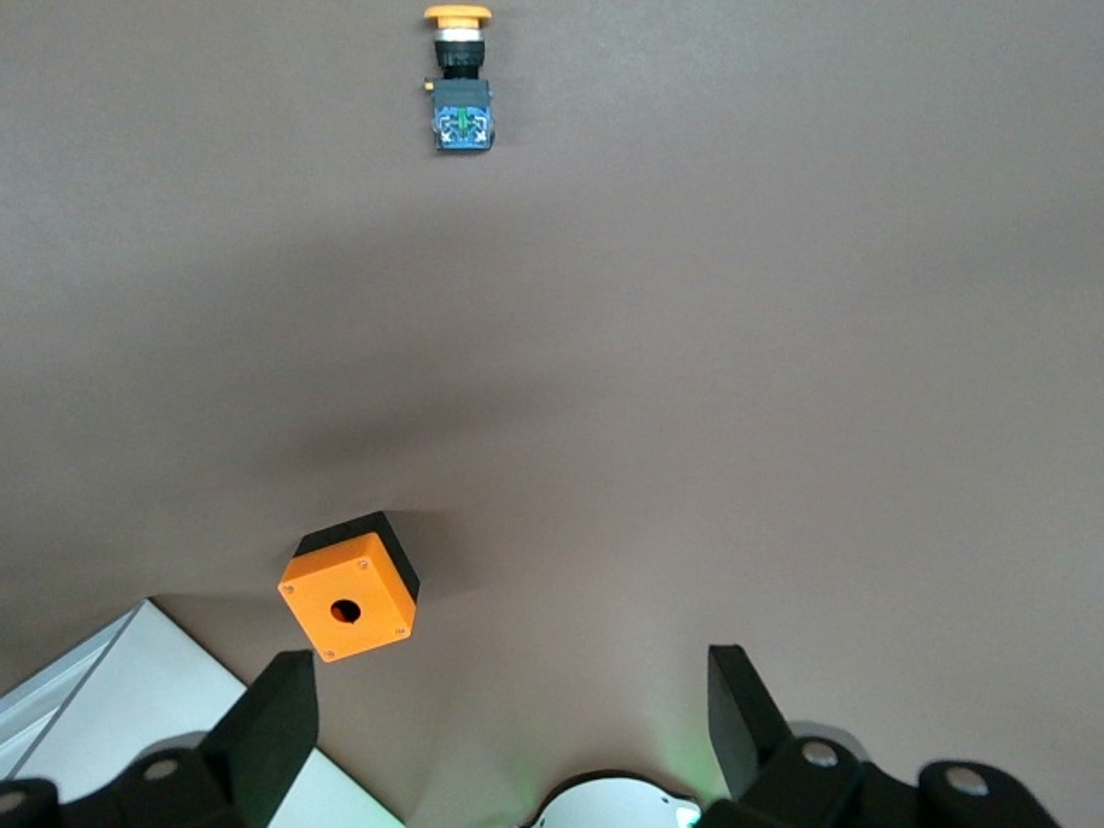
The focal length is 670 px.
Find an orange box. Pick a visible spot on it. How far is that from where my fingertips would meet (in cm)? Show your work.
Where the fingertips would meet: pixel (511, 659), depth ≈ 16.4 cm
Orange box: pixel (351, 585), depth ≈ 47.3 cm
Forward = object depth - fingertip depth = 47.3 - 16.4 = 30.9 cm
Right of the fingertips ≈ -13.5 cm
Down from the fingertips ≈ 6.0 cm
Straight-line distance = sqrt(forward^2 + right^2 + down^2) = sqrt(30.9^2 + (-13.5)^2 + 6.0^2) = 34.2 cm
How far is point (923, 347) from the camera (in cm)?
49.9
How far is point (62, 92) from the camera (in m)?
0.399
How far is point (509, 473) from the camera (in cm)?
51.8
